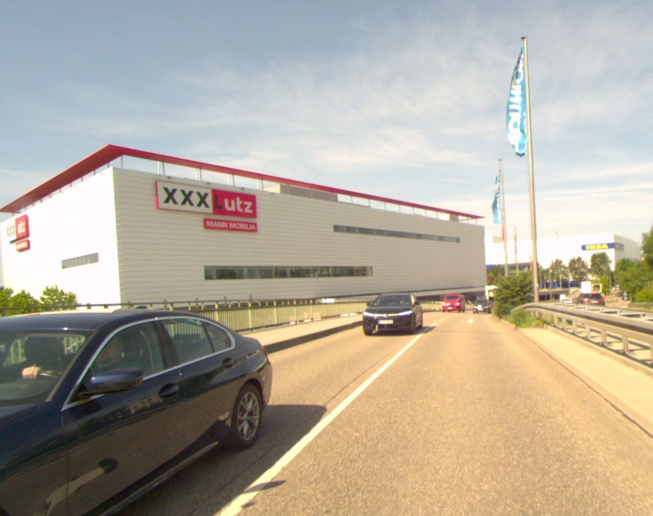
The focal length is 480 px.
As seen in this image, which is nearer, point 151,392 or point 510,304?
point 151,392

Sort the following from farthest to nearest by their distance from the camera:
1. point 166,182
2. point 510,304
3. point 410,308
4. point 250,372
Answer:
point 166,182 → point 510,304 → point 410,308 → point 250,372

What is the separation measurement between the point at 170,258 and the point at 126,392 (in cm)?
8662

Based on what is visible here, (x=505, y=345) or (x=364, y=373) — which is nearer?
(x=364, y=373)

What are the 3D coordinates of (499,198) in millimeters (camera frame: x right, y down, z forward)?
(12840, -4461, 33949)

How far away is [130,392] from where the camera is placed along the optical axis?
3966 millimetres

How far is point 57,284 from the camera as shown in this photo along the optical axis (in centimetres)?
8206

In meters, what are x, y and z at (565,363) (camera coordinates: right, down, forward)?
(4.50, 2.00, 8.24)

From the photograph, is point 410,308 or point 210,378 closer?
point 210,378

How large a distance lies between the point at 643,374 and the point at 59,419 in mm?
6782

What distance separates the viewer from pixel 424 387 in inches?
314

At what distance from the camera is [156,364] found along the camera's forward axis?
4.29 meters

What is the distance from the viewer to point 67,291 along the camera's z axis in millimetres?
82244

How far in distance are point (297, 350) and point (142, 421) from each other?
37.8 feet

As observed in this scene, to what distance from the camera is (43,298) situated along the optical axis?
3185 inches

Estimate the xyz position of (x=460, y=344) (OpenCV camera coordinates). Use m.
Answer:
(4.07, 2.58, 13.91)

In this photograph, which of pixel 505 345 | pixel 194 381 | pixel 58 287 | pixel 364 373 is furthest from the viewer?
pixel 58 287

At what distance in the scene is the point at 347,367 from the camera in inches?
431

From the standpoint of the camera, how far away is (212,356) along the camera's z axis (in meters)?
5.42

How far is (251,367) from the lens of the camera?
18.0ft

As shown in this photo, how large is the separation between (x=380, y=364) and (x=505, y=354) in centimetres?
305

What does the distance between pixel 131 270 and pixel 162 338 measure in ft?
274

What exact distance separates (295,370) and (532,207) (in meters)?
11.9
